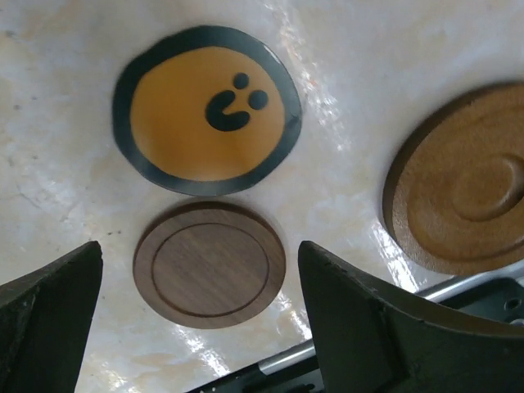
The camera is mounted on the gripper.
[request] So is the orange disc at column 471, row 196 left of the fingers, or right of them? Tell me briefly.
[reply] Going by the photo, right.
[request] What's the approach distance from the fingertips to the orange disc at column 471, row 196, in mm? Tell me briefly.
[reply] Around 42 millimetres to go.
